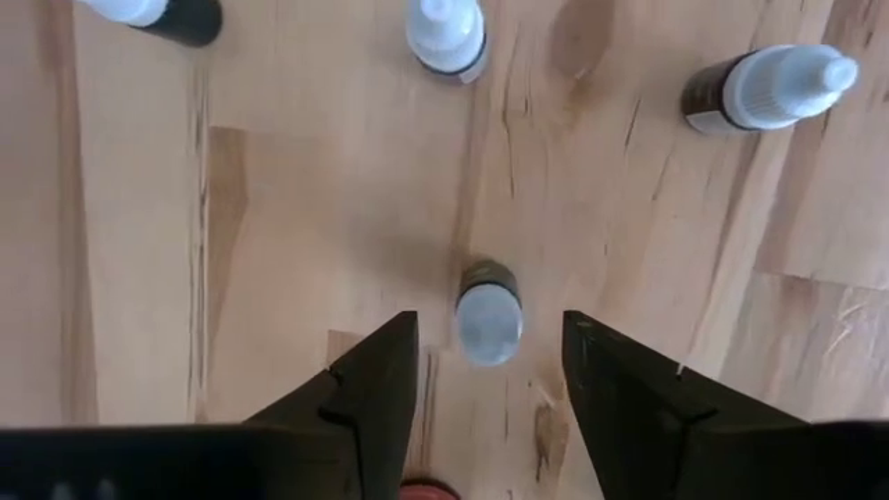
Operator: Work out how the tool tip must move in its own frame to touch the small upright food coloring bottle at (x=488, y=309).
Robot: Left: 0.1 centimetres, then up: 0.2 centimetres, then forward: 0.7 centimetres
